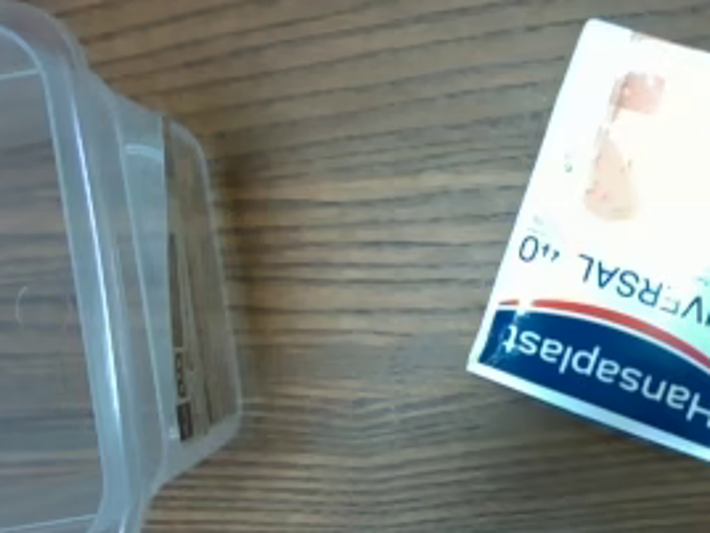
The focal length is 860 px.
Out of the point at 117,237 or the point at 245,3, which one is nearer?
the point at 117,237

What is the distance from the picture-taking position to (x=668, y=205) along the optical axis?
231 millimetres

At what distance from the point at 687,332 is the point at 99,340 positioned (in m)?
0.151

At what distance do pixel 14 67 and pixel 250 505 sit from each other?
15.7cm

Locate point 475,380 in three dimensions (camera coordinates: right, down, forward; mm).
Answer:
(40, 37, 279)

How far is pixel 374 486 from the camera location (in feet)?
0.943

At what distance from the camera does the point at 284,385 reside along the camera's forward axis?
295 millimetres

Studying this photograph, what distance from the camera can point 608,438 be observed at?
26.9 centimetres

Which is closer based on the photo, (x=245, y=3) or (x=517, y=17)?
(x=517, y=17)

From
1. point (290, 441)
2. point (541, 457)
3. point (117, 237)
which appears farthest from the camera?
point (290, 441)

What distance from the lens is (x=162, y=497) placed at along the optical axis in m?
0.306

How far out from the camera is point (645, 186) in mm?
233

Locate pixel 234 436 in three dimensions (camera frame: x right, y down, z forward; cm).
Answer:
(-4.0, 5.8, 30.0)

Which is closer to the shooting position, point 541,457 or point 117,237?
point 117,237

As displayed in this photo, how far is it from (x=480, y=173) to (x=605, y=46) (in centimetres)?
6.0

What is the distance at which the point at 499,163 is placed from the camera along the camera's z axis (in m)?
0.278

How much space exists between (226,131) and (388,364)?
3.78 inches

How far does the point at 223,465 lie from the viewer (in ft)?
0.986

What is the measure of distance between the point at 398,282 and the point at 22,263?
0.134 m

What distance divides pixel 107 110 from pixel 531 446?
162mm

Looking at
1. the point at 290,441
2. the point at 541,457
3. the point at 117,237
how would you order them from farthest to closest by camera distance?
the point at 290,441 > the point at 541,457 > the point at 117,237

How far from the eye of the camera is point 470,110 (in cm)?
28.1

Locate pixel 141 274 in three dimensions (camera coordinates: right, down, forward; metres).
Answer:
(-0.052, 0.002, 0.223)
